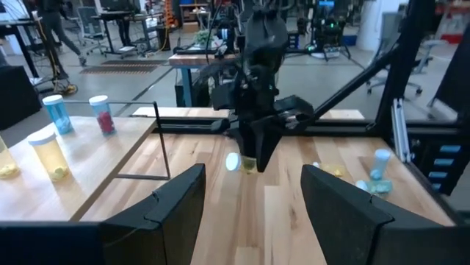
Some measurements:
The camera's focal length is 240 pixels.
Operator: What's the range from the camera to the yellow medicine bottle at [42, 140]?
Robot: 26.7 cm
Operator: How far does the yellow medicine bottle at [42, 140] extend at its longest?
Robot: 6.2 cm
